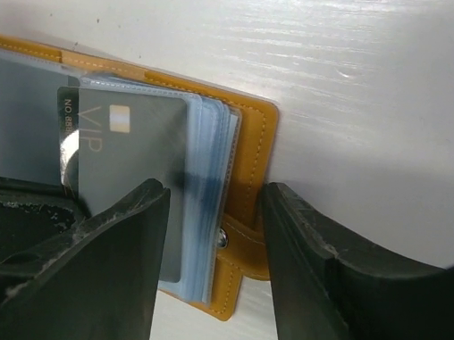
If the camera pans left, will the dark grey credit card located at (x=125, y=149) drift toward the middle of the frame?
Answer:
Yes.
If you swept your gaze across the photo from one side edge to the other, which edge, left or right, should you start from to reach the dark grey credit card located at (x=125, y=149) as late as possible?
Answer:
Right.
